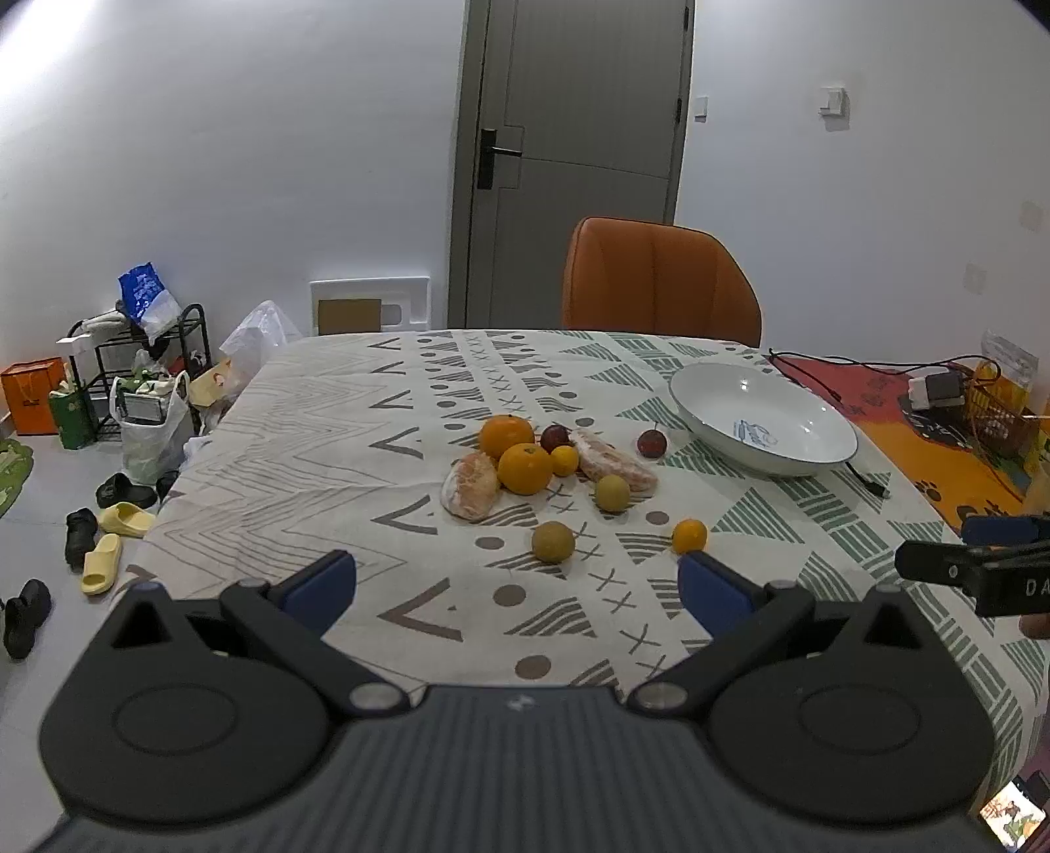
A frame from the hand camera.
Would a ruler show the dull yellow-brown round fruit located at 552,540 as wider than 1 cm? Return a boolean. True
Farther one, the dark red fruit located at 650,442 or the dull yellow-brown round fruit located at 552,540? The dark red fruit is farther.
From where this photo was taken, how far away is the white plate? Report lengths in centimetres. The depth is 49.3 cm.
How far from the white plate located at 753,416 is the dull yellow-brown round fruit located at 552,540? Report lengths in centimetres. Best guess: 32.3 cm.
